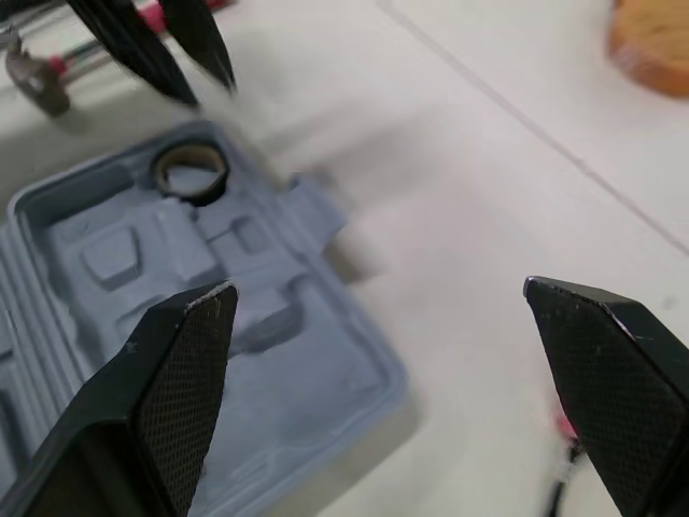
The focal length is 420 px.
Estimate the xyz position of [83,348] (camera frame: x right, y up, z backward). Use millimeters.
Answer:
(-120, -41, -191)

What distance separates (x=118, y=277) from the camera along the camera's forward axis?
0.694ft

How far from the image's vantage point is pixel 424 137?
27.7cm

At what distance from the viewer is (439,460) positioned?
180 mm

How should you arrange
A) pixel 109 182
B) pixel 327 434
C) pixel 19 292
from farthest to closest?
pixel 109 182
pixel 19 292
pixel 327 434

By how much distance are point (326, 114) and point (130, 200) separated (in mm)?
134

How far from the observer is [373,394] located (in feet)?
0.589

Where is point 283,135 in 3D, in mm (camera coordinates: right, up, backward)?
(-41, 79, -271)

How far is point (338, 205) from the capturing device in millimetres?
245

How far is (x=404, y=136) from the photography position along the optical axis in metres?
0.277

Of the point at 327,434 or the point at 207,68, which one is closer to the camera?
the point at 327,434

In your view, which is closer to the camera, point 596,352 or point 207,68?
point 596,352

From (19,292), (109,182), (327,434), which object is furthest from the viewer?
(109,182)

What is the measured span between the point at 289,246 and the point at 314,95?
13.2 centimetres

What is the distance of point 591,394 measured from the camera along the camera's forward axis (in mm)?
76

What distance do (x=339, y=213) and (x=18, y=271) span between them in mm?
162

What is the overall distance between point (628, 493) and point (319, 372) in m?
0.133

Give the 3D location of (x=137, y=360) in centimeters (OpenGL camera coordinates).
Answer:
(-3.2, -1.6, -6.5)

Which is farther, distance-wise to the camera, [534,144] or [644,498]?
[534,144]

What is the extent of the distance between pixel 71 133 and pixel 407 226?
220mm

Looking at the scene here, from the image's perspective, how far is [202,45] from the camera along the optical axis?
0.201 meters

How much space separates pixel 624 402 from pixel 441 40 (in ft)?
1.081

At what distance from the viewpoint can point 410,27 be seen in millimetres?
338
